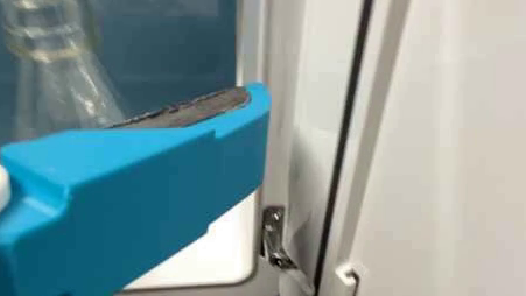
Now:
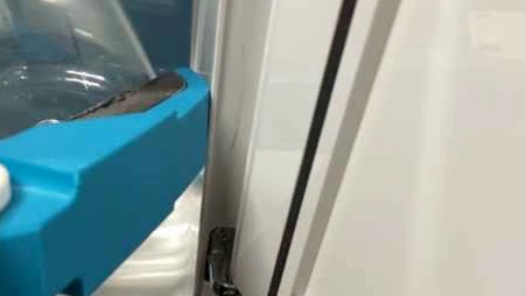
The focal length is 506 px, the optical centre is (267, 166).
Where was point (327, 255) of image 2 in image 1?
[366, 220]
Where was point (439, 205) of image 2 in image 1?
[455, 164]
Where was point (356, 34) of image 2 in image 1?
[377, 27]
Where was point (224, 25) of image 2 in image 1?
[266, 28]
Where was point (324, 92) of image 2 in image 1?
[354, 78]
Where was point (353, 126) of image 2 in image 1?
[381, 104]
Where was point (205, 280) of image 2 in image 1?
[261, 254]
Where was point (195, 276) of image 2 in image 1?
[251, 252]
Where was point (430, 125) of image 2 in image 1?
[443, 97]
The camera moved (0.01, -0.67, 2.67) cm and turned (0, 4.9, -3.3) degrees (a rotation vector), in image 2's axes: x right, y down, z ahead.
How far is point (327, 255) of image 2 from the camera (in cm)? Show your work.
In image 1: (366, 220)
Lens distortion: small
Without the rotation = (366, 220) rotated by (0, -4.9, 3.3) degrees = (319, 224)
Shift in y = 224 - 255 = -31 px
Pixels from centre = 224 - 166 = 58 px
Depth = (focal length * move down - pixels from centre * move ahead) / shift = (506 * (-0.67) - 58 * 2.67) / (-31) = (-339.02 - 154.86) / (-31) = -493.88 / (-31) = 15.9 cm
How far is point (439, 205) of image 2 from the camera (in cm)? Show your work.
In image 1: (455, 164)
Lens distortion: small
Without the rotation = (455, 164) rotated by (0, -4.9, 3.3) degrees = (407, 173)
Shift in x = 407 - 439 = -32 px
Pixels from centre = 407 - 267 = 140 px
Depth = (focal length * move right - pixels from centre * move ahead) / shift = (506 * 0.01 - 140 * 2.67) / (-32) = (5.06 - 373.8) / (-32) = -368.74 / (-32) = 11.5 cm
